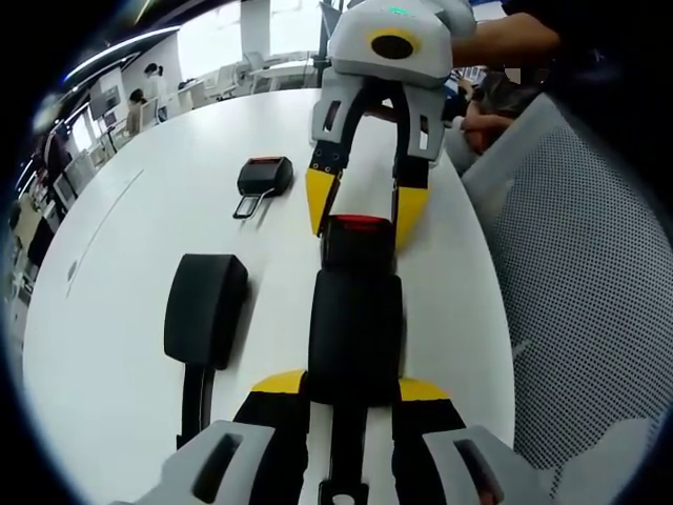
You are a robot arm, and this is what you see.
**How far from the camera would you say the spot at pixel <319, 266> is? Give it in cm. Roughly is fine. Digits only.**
17

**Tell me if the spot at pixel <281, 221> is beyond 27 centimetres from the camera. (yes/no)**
No

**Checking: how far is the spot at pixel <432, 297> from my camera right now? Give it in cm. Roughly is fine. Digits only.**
16

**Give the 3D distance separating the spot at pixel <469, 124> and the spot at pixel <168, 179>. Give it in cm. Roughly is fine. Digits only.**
94

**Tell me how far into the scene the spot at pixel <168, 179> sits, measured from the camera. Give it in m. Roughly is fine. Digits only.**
0.24

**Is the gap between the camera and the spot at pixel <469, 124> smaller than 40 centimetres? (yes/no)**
No

